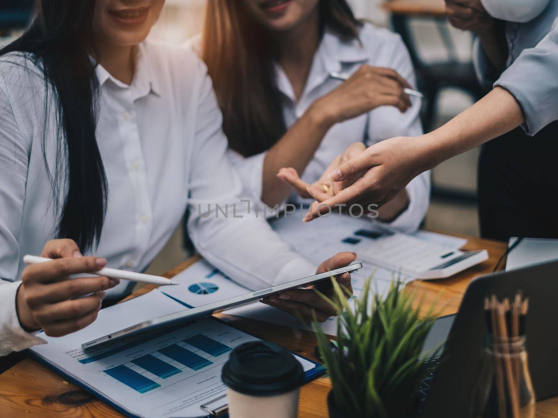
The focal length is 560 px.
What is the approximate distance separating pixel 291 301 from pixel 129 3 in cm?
56

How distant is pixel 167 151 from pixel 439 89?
2.24m

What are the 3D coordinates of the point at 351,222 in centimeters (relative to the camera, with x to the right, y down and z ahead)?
(16, 3, 125)

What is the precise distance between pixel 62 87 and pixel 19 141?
4.5 inches

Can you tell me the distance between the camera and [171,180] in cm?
112

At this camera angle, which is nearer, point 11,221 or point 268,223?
point 11,221

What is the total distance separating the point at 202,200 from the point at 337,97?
368 millimetres

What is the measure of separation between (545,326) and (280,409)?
0.95 feet

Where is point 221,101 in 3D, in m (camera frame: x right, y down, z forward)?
(-0.14, -0.26, 1.35)

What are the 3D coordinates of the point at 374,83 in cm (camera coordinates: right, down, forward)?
(20, -27, 118)

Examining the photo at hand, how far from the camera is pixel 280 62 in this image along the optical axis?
4.69 feet

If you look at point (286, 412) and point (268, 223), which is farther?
point (268, 223)

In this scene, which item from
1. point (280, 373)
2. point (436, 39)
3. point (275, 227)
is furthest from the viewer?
point (436, 39)

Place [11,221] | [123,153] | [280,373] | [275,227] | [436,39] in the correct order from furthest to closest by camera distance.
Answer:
[436,39] → [275,227] → [123,153] → [11,221] → [280,373]

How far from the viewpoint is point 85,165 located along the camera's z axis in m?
0.93

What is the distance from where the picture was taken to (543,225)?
1.26 meters

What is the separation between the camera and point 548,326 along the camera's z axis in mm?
580

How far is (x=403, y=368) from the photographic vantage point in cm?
52

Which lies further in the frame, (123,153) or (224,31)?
(224,31)

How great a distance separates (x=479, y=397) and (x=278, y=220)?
0.79 m

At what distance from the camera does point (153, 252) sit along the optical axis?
1115mm

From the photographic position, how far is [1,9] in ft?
11.3

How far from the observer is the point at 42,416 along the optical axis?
625 millimetres
